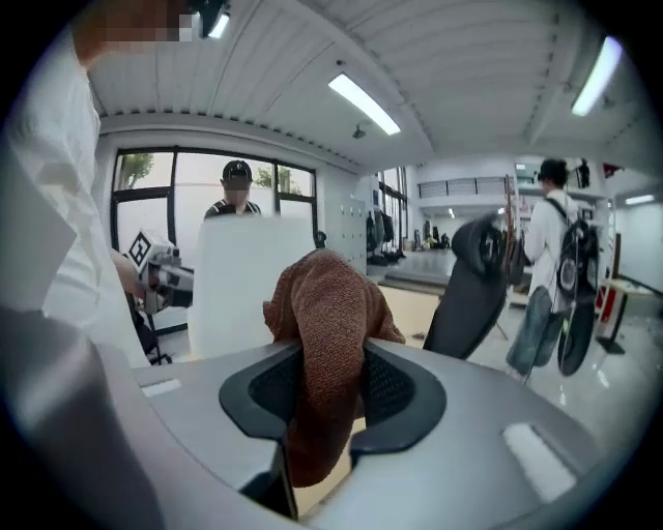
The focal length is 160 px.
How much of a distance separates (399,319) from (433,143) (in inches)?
138.15

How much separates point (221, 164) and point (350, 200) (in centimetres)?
240.2

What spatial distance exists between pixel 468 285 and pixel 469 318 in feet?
0.435

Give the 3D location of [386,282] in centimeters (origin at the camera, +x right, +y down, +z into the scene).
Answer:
(111.3, 44.0, 315.0)

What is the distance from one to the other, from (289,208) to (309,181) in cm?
82.6

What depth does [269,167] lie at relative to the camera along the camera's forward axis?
253.2 cm

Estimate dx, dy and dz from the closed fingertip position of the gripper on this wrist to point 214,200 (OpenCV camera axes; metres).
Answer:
(-1.808, -0.985, 1.874)

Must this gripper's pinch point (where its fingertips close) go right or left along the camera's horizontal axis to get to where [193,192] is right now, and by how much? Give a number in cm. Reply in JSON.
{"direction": "left", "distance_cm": 204.8}

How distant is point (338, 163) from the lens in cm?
315.1

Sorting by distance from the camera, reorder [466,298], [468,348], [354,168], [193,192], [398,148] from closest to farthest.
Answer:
[468,348]
[466,298]
[193,192]
[398,148]
[354,168]

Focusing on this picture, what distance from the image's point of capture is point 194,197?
68.94 inches

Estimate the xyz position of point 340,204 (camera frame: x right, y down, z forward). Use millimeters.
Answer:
(128, -1052, 2813)

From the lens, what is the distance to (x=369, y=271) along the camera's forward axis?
3.647 meters

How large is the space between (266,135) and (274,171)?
67.5cm

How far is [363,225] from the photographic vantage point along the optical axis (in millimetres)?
3346

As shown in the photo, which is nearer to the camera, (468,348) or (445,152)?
(468,348)

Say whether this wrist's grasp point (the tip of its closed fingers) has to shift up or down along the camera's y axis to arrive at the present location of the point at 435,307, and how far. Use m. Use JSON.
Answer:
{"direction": "down", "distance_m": 0.172}

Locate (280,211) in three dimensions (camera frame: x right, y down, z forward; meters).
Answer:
(-0.977, -0.908, 2.730)

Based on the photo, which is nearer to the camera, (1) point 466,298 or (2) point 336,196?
(1) point 466,298

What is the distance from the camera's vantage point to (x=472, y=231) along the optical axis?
408 mm

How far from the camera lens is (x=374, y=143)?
2590 mm

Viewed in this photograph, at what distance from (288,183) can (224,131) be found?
4.805ft

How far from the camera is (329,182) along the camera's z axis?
315.1 centimetres

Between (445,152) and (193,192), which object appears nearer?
(193,192)

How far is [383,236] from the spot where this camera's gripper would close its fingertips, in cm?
415.0

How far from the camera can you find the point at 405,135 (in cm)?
219.6

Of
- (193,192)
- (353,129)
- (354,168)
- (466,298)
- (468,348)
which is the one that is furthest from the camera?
(354,168)
